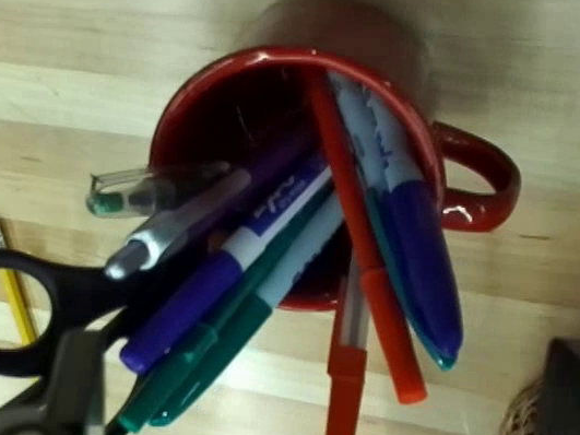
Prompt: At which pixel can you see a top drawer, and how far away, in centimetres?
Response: I can't find the top drawer in this picture.

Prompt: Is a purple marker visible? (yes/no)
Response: yes

